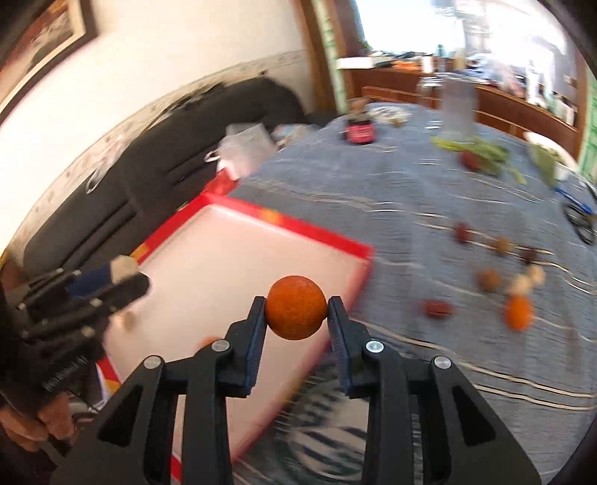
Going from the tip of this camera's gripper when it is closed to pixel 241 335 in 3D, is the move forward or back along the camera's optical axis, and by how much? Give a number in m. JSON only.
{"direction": "back", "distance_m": 0.049}

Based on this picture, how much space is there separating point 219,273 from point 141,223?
34.15 inches

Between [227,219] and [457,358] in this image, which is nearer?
[457,358]

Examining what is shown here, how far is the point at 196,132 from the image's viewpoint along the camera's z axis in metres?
0.912

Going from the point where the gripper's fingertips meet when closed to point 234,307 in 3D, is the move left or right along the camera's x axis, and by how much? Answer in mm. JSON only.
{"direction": "left", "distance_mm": 60}

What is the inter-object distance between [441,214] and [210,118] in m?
1.076

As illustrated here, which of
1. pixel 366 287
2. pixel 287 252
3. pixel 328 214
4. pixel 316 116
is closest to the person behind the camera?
pixel 366 287

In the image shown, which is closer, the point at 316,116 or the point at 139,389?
the point at 139,389

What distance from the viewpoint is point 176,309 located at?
8.59 inches

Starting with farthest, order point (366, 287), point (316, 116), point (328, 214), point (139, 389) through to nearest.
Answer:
1. point (316, 116)
2. point (328, 214)
3. point (366, 287)
4. point (139, 389)

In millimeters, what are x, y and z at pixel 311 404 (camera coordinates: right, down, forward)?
(12, 121, 146)

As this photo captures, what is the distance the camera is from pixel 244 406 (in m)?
0.148

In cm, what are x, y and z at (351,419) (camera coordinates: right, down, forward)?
(4.1, 12.8, 13.1)

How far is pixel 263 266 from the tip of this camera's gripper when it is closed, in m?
0.119

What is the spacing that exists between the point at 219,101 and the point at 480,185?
1143mm

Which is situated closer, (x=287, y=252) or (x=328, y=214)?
(x=287, y=252)

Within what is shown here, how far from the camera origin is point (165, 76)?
823 mm

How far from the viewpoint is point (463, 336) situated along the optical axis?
0.147 meters

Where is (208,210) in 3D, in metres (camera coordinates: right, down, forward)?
(-0.134, -0.055, 0.332)

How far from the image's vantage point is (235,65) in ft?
3.360

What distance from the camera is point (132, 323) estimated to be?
0.684 feet

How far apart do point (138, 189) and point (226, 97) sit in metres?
0.621

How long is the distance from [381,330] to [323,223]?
5.75 inches

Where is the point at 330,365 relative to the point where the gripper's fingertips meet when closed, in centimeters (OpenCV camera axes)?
(2.7, 5.9, 3.6)

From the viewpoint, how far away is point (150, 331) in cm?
20.2

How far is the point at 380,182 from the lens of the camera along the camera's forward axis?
0.303 m

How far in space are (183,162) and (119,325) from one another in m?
0.916
